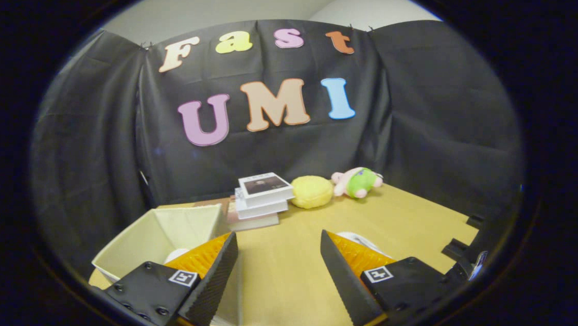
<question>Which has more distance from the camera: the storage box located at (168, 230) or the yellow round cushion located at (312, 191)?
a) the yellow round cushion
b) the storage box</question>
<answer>a</answer>
